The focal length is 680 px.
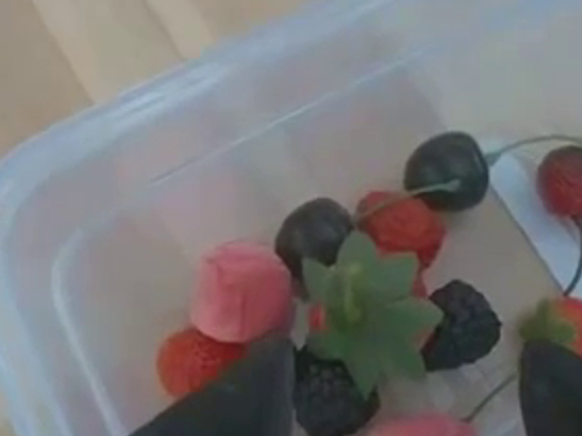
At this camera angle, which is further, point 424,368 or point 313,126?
point 313,126

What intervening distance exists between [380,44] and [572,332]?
0.110 m

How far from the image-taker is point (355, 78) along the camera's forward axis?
221mm

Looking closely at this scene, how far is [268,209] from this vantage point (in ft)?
0.682

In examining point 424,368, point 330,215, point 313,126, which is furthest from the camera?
point 313,126

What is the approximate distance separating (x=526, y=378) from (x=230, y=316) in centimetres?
9.3

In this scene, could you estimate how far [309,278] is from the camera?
0.178 meters

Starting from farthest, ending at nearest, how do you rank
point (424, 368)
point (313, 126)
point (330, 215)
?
point (313, 126) > point (330, 215) > point (424, 368)

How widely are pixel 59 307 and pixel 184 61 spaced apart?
3.39 inches

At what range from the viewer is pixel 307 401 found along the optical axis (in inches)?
6.81

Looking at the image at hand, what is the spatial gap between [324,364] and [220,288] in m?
0.034

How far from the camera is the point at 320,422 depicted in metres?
0.173

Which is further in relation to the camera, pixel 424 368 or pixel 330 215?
pixel 330 215

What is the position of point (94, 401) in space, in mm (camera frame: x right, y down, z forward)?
(-55, 52, 192)

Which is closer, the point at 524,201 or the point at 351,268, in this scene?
the point at 351,268

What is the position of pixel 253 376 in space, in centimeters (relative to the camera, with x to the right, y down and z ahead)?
(-0.5, 2.1, 8.8)

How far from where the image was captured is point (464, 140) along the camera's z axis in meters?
0.194

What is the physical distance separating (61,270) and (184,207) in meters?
0.040

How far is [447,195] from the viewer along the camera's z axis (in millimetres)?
191

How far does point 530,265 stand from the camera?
0.660ft

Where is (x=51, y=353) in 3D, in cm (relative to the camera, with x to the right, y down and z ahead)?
(-6.8, 3.9, 19.6)

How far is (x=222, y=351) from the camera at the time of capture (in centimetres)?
18.0

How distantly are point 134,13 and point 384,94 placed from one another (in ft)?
0.281
